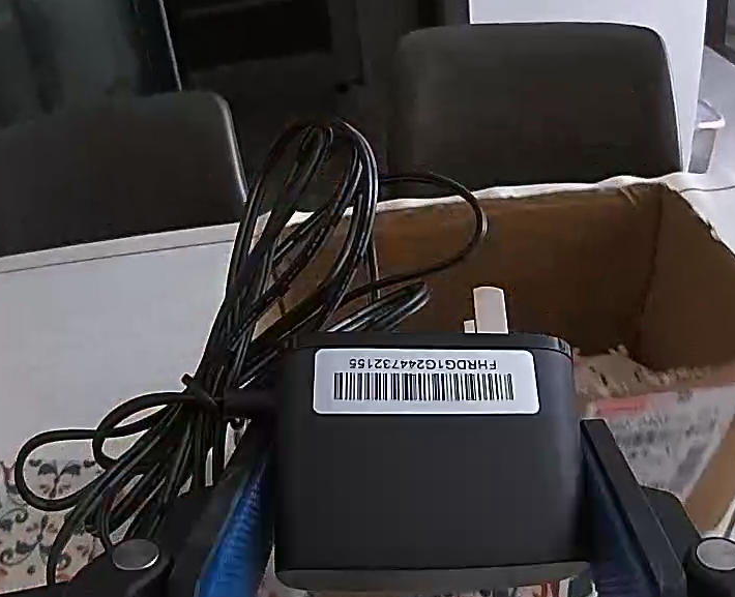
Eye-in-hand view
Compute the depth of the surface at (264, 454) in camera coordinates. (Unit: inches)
Seen from the camera, the surface at (264, 454) lies at a depth of 4.1 in.
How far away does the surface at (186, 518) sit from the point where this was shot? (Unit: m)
Along the camera's viewing axis, the surface at (186, 518) is 0.090 m out.
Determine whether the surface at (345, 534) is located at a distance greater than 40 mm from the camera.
yes
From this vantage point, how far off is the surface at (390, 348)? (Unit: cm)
The z-distance from the camera to the surface at (390, 348) is 10.9 cm.
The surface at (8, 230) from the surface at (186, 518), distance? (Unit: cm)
The straight-line distance between the surface at (8, 230) and the surface at (186, 518) is 76.3 cm.
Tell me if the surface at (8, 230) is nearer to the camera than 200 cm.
yes
